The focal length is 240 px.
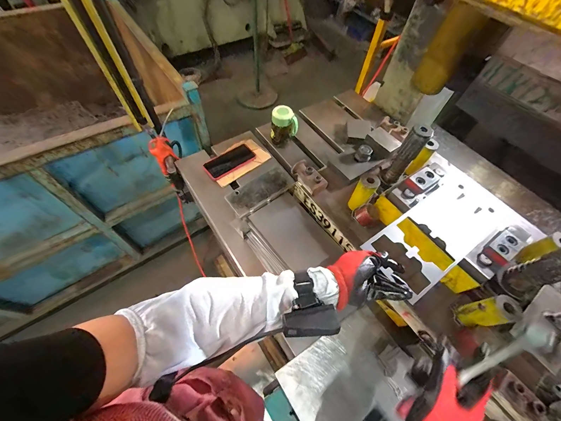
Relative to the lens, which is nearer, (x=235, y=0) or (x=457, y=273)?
(x=457, y=273)

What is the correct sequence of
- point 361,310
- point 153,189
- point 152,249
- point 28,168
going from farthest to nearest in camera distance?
point 152,249 → point 153,189 → point 28,168 → point 361,310

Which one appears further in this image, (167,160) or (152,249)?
(152,249)

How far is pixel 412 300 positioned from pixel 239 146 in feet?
2.170

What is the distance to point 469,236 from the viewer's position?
1.513 feet

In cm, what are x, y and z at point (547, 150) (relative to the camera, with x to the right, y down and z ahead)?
(30.6, -6.9, 27.8)

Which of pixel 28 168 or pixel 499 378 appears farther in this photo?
pixel 28 168

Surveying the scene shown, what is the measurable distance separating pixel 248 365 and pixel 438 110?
143.9cm

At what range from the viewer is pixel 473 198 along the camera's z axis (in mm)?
506

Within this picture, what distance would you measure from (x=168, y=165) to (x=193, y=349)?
25.15 inches

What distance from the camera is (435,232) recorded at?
45.7 cm

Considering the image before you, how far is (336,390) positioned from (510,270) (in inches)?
16.20

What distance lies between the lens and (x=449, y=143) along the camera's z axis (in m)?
1.259

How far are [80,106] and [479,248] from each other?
7.013 ft

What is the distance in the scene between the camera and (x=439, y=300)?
1.583ft

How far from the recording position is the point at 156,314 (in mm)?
263

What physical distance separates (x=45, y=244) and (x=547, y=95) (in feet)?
5.019

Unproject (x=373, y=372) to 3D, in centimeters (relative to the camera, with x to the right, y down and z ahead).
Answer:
(19.5, 34.0, 51.1)

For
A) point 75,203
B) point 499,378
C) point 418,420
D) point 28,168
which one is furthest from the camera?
point 75,203

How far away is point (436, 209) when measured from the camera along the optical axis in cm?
48.9

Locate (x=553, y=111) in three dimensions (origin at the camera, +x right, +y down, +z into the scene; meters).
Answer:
(0.289, -0.105, 0.257)

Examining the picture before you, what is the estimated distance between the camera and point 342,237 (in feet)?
1.810

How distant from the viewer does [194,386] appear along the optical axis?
0.463 m
